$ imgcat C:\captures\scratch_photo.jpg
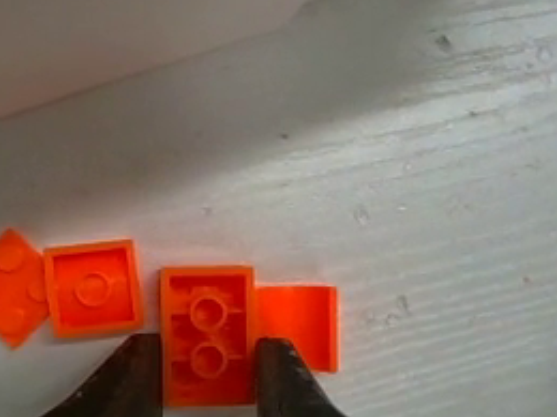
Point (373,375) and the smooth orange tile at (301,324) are 0.018 m apart.
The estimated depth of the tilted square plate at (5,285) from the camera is 0.150 m.
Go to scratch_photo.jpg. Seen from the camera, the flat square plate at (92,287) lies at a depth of 0.149 m.
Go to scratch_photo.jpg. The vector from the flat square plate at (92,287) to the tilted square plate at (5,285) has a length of 0.016 m.
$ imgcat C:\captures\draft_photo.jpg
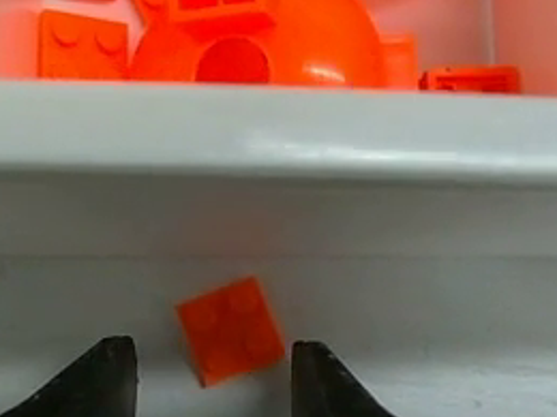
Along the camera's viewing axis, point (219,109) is 0.065 m out.
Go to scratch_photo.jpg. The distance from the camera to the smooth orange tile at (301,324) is 0.154 m.
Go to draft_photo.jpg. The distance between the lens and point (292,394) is 0.153 m.
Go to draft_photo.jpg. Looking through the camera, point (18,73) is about 0.132 m away.
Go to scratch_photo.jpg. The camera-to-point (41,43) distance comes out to 0.109 m.
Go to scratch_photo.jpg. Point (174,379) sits 0.149 m from the camera.
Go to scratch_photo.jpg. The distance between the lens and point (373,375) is 0.159 m.
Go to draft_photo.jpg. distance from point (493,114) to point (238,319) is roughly 0.095 m
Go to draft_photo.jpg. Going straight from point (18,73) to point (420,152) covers 0.086 m.
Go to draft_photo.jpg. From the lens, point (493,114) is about 0.067 m away.
